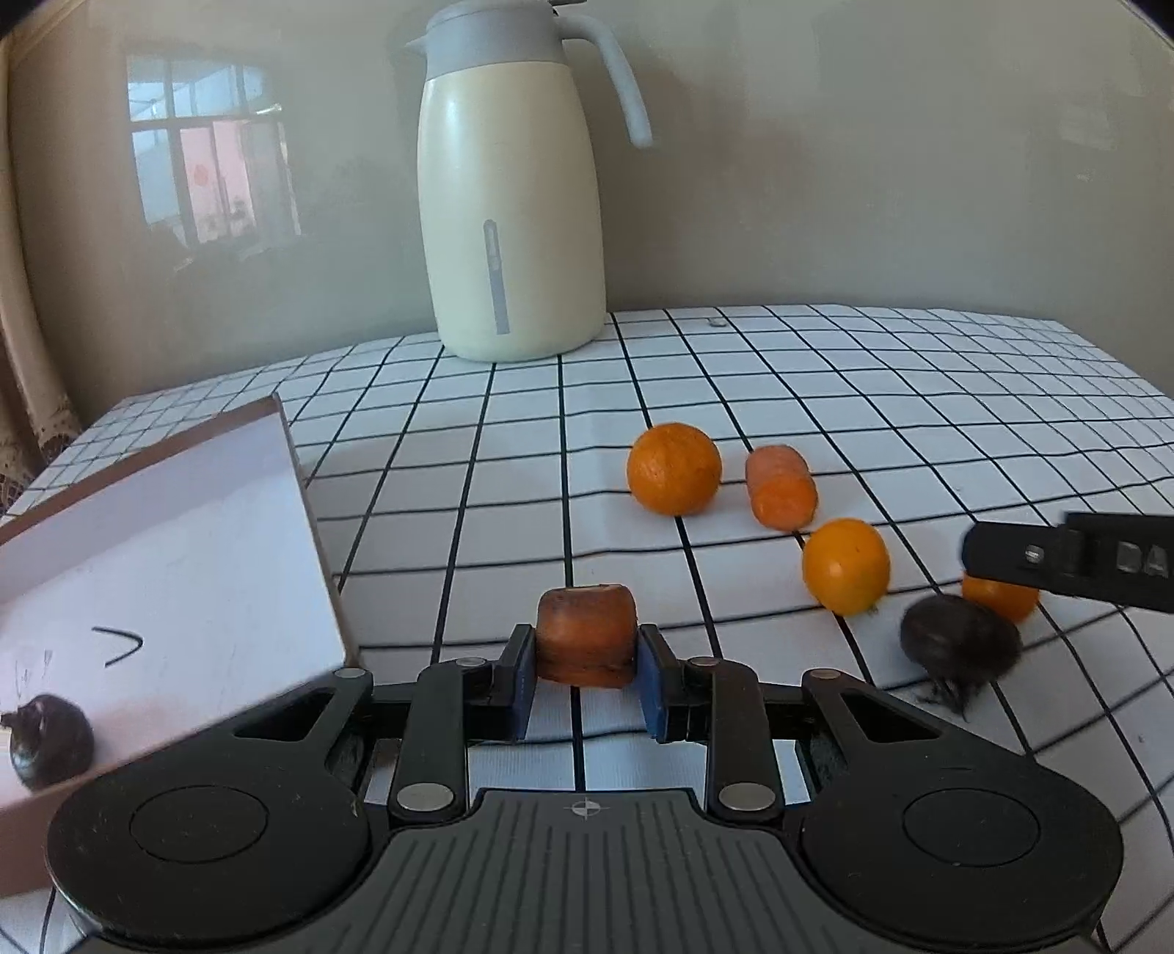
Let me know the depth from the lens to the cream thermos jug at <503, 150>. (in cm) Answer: 28.8
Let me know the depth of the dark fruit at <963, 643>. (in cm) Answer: 13.0
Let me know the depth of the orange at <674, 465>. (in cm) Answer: 20.9
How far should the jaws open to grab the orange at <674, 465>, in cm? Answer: 3.8
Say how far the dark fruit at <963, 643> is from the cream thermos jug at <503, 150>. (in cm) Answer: 34.7
